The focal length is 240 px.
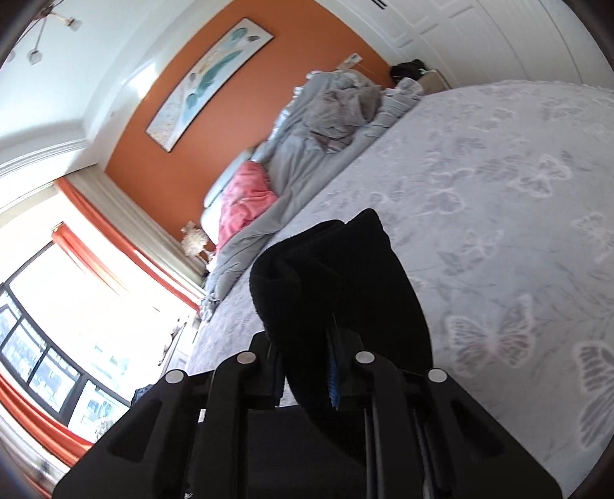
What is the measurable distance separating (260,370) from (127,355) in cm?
264.6

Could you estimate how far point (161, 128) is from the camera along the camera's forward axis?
175.3cm

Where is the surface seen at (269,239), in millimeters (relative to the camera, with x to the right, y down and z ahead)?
(-187, -49, 1197)

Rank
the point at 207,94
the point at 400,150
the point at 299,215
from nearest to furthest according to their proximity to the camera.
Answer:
the point at 400,150 → the point at 299,215 → the point at 207,94

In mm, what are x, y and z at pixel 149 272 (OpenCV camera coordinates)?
(-1404, 206, 1789)

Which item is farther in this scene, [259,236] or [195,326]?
[195,326]

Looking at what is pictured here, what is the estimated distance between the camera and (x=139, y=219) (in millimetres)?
2056

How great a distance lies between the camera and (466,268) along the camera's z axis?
0.275 meters

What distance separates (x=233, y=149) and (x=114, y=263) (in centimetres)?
176.0

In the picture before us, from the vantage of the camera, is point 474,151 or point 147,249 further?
point 147,249

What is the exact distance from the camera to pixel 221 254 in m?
1.211

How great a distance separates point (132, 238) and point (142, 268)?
343mm

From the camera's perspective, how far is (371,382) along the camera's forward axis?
0.212ft

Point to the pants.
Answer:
(339,285)

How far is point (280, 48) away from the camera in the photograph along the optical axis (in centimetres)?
149.3

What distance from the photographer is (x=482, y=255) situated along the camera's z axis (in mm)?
264

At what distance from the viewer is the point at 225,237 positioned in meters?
1.395

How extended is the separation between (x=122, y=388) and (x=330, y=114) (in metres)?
2.817
